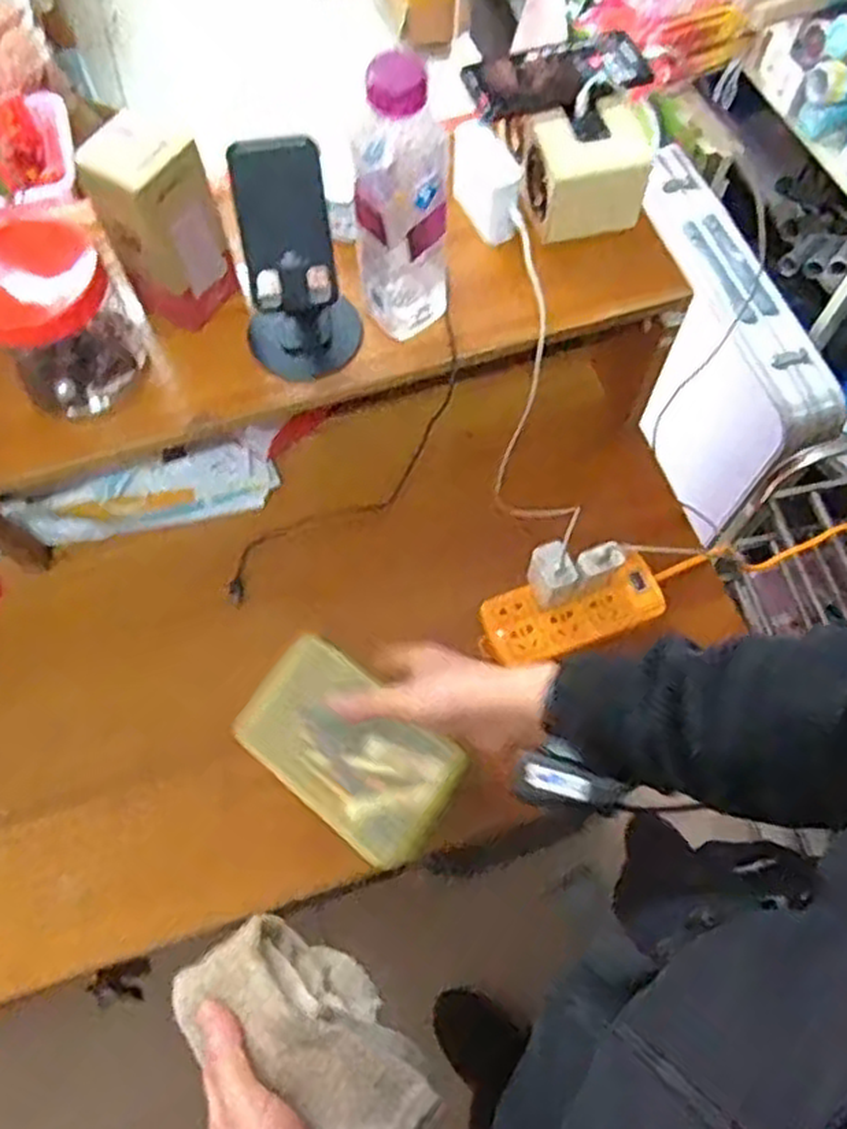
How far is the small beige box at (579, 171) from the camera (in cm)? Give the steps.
Edges: (604, 98), (604, 234)
Physical size ~ 11.7 cm
Apparent size = 234 - 98 = 136 px
Focal length ~ 810 px
Distance = focal length * physical size / apparent size = 810 * 11.7 / 136 = 69.7 cm
